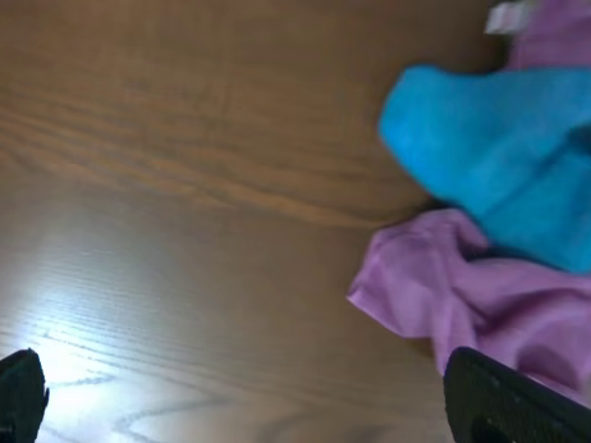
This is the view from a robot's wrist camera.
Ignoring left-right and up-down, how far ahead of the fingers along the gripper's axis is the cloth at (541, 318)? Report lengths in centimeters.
About 23.4 cm.
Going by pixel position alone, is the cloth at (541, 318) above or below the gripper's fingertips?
In the 2D image, the cloth at (541, 318) is above the gripper's fingertips.
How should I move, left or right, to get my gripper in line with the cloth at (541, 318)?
I'm going with right.
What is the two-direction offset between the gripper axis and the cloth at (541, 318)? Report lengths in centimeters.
It's 27.2 cm to the right and 15.6 cm down.
